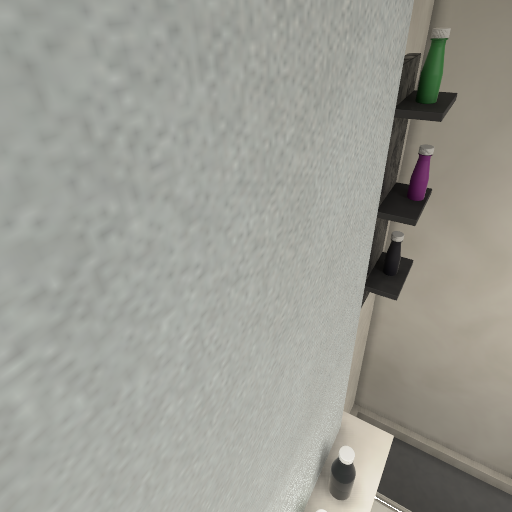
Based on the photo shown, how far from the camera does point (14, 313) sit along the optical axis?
12.0 centimetres

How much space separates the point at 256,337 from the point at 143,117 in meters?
0.210

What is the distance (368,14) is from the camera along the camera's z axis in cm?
31.7

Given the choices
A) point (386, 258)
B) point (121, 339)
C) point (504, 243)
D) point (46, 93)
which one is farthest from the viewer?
point (504, 243)

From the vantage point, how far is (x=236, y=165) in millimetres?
207

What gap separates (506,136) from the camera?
110.9cm

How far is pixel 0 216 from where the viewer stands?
0.354ft

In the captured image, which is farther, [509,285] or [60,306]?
[509,285]

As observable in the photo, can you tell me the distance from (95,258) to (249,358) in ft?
0.635

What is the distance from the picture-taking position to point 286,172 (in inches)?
10.45

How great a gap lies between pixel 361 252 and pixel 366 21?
13.42 inches

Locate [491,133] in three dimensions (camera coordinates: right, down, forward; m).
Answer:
(0.748, -0.389, 1.125)

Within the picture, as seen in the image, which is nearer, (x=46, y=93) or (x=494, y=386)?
(x=46, y=93)

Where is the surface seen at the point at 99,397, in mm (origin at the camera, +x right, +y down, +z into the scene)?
(-73, 66, 165)

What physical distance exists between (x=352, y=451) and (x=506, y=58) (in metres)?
1.140

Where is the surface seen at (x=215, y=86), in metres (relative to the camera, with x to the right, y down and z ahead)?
(-0.020, -0.083, 0.173)

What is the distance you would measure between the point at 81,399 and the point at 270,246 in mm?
166

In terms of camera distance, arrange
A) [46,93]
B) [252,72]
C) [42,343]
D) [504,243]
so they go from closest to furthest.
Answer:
1. [46,93]
2. [42,343]
3. [252,72]
4. [504,243]

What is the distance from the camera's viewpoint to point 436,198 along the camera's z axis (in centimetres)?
131.9

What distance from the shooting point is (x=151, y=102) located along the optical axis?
0.144m

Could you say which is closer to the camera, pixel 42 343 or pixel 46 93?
pixel 46 93

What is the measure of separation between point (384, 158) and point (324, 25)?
31.6 centimetres

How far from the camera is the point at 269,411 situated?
1.295 ft
